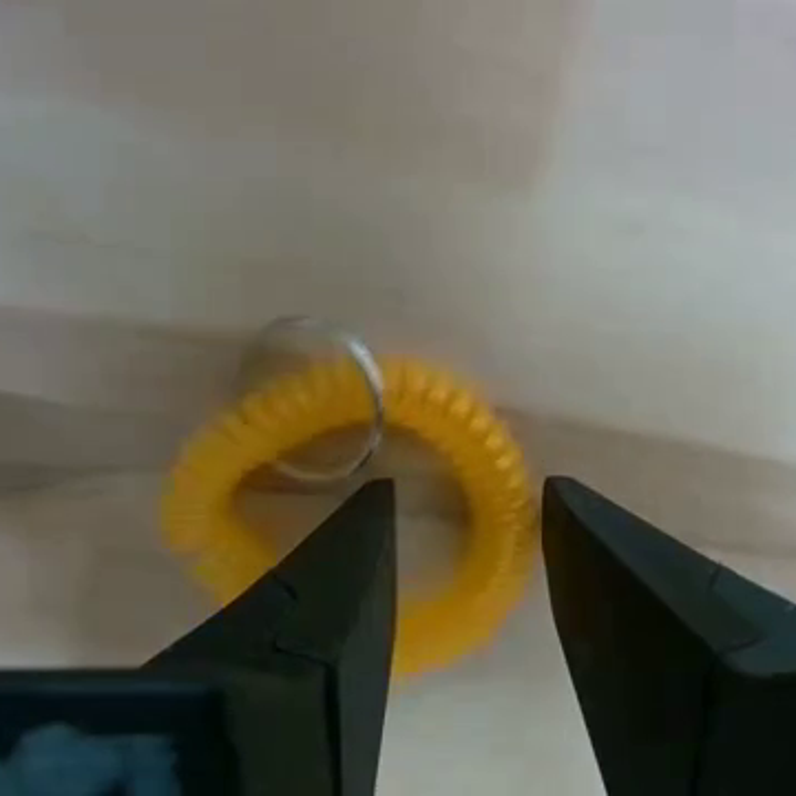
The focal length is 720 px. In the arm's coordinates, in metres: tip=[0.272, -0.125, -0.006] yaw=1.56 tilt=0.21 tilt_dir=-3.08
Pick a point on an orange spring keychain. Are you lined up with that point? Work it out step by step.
Orange spring keychain: at (290, 427)
Spot straight below the gripper: (482, 510)
Error right in the image ≈ -0.029 m
Error up in the image ≈ 0.013 m
Image right, in the arm's axes = (cos(yaw), sin(yaw)) = (cos(1.56), sin(1.56)) = (0.011, 1.000)
Image up, in the arm's axes = (-sin(yaw), cos(yaw)) = (-1.000, 0.011)
Move = error right × image right + error up × image up = -0.029 × (0.011, 1.000) + 0.013 × (-1.000, 0.011) = (-0.013, -0.029) m
Goal = tip + move = (0.272, -0.125) + (-0.013, -0.029) = (0.259, -0.154) m
Distance to move = √((-0.013)² + (-0.029)²) = 0.032 m
Lined up (within 0.02 m)? 0.032 ≥ 0.02, so no
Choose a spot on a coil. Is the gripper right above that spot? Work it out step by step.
Coil: at (461, 602)
Spot straight below the gripper: (482, 510)
Error right in the image ≈ -0.004 m
Error up in the image ≈ -0.015 m
Image right, in the arm's axes = (cos(yaw), sin(yaw)) = (cos(1.56), sin(1.56)) = (0.011, 1.000)
Image up, in the arm's axes = (-sin(yaw), cos(yaw)) = (-1.000, 0.011)
Move = error right × image right + error up × image up = -0.004 × (0.011, 1.000) + (-0.015) × (-1.000, 0.011) = (0.015, -0.004) m
Goal = tip + move = (0.272, -0.125) + (0.015, -0.004) = (0.287, -0.129) m
Distance to move = √(0.015² + (-0.004)²) = 0.016 m
Lined up (within 0.02 m)? 0.016 < 0.02, so yes
